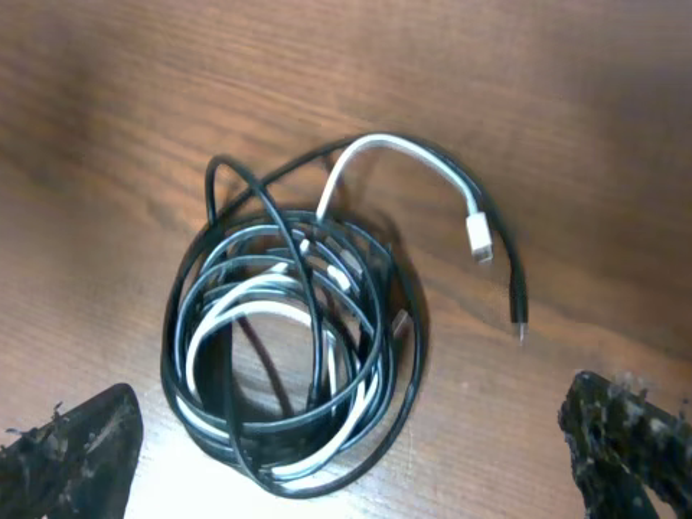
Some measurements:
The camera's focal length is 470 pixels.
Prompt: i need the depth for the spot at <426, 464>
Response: ~22.3 centimeters.

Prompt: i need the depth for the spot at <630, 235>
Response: ~23.0 centimeters.

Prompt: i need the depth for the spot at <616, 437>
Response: ~8.1 centimeters.

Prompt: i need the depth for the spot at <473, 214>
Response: ~23.4 centimeters.

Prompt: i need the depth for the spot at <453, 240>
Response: ~23.9 centimeters.

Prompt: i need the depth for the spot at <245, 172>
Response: ~22.7 centimeters.

